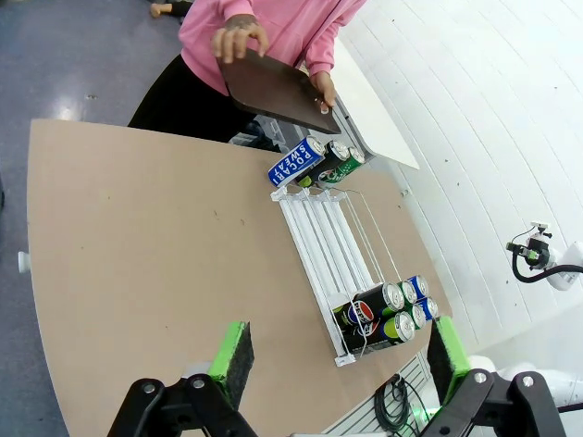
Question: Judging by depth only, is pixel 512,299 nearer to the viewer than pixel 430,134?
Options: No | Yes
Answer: Yes

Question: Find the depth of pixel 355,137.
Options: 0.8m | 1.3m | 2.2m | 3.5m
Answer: 1.3m

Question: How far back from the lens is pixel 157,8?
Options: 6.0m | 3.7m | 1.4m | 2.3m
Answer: 2.3m

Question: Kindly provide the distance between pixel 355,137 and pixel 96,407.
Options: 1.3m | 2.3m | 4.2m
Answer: 1.3m

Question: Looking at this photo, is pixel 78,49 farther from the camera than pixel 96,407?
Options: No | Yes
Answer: Yes

